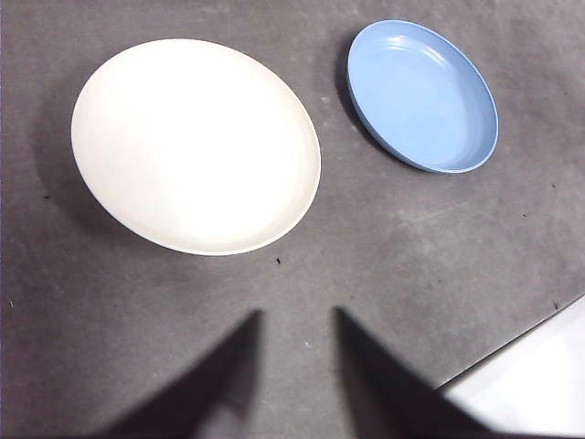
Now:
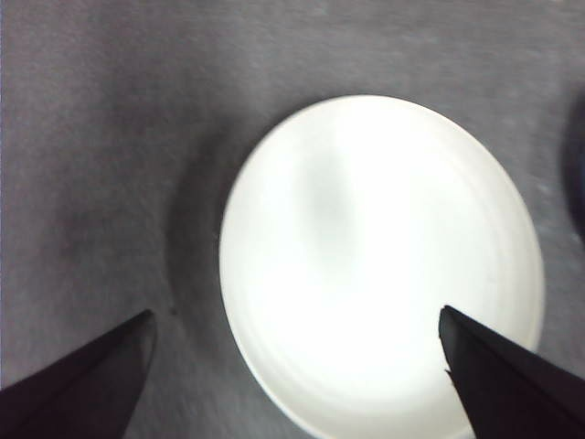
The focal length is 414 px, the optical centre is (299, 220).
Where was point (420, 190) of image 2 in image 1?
[229, 104]
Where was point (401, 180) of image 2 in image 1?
[215, 98]
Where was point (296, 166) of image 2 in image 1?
[129, 92]
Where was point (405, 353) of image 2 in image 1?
[233, 206]
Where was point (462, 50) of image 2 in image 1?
[249, 15]
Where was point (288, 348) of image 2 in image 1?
[140, 208]
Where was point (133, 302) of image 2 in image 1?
[13, 193]
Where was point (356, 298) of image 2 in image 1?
[192, 176]
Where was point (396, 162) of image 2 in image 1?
[208, 86]
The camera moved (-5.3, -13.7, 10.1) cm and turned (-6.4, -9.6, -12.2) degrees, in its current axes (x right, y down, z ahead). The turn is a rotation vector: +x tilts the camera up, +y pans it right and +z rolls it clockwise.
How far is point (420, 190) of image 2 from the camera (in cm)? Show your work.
Match in image 1: (229, 104)
Lens distortion: small
With the camera's turn undone = (229, 104) rotated by (6.4, 9.6, 12.2) degrees = (329, 49)
Shift in y = 49 - 190 = -141 px
Pixels from centre = 49 - 220 = -171 px
Depth = (focal length × move down - pixels from centre × move ahead) / shift = (414 × (-13.7) - (-171) × 10.1) / (-141) = (-5671.8 - (-1727.1)) / (-141) = -3944.7 / (-141) = 28.0 cm
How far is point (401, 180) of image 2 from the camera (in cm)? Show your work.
Match in image 1: (215, 98)
Lens distortion: small
With the camera's turn undone = (215, 98) rotated by (6.4, 9.6, 12.2) degrees = (316, 40)
Shift in y = 40 - 180 = -140 px
Pixels from centre = 40 - 220 = -180 px
Depth = (focal length × move down - pixels from centre × move ahead) / shift = (414 × (-13.7) - (-180) × 10.1) / (-140) = (-5671.8 - (-1818)) / (-140) = -3853.8 / (-140) = 27.5 cm
